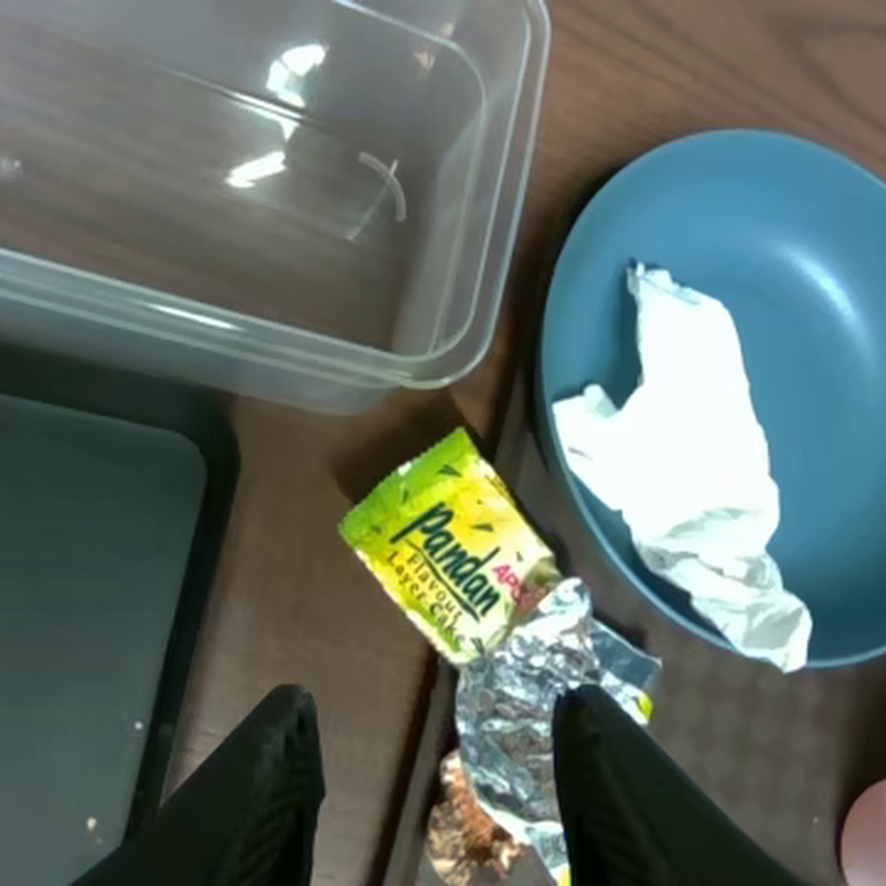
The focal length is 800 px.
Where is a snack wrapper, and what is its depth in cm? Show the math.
Position in the image: (439, 532)
Edge pixels: (395, 473), (514, 624)
Apparent size = sqrt((514 - 395)^2 + (624 - 473)^2) = 192 px
True size: about 6.6 cm
Depth = focal length * true size / apparent size = 800 * 6.6 / 192 = 27.5 cm
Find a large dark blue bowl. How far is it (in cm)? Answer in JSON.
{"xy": [749, 210], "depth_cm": 33.7}
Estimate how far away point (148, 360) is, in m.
0.268
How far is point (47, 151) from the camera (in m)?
0.283
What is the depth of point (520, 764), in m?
0.253
